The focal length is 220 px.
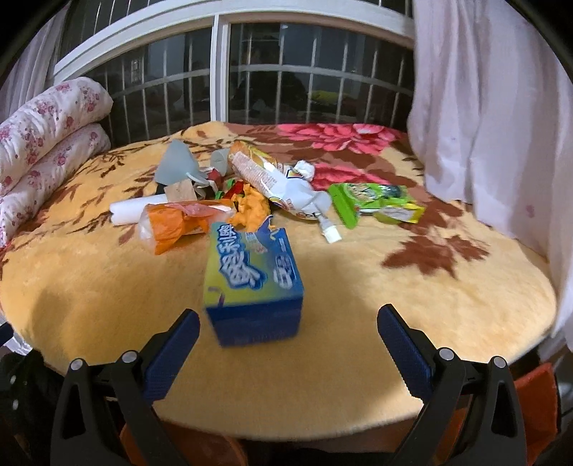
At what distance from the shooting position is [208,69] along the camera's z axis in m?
0.551

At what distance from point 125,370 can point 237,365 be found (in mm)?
86

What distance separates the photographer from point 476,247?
0.842 ft

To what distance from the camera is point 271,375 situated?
126 mm

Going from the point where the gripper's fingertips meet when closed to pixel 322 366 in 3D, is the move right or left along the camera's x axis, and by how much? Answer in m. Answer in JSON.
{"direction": "right", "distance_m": 0.022}

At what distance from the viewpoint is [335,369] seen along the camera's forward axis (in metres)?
0.129

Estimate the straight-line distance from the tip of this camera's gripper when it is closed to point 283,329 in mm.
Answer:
15

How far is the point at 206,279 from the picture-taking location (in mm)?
116

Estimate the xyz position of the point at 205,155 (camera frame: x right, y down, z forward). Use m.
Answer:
(-0.187, -0.209, 0.440)

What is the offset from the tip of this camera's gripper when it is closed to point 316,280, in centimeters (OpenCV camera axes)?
(2.3, -0.9, 6.0)

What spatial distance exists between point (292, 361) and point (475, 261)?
10.81 inches

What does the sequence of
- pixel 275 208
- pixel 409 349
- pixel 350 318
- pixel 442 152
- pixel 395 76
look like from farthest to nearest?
pixel 395 76
pixel 442 152
pixel 275 208
pixel 350 318
pixel 409 349

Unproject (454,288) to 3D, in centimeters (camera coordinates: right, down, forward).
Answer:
(16.5, 4.0, 17.1)

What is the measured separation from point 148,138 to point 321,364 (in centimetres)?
100.4

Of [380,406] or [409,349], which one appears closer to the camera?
[409,349]

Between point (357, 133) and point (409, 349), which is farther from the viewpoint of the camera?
point (357, 133)

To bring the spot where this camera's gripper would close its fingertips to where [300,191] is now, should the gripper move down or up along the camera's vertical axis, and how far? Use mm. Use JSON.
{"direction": "up", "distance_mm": 98}

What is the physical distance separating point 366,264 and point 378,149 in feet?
1.513

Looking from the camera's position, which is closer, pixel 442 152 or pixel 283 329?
pixel 283 329

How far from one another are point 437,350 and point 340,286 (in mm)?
117

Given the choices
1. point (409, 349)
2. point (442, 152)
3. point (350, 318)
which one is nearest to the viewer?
point (409, 349)

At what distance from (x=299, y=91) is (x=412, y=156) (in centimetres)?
44.1

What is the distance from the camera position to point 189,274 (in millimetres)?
183

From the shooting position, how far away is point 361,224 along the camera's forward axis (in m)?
0.295

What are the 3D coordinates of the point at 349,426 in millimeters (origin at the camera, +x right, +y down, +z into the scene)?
(41, 118, 107)

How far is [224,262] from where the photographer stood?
12.6 cm

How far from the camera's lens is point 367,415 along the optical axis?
110 mm
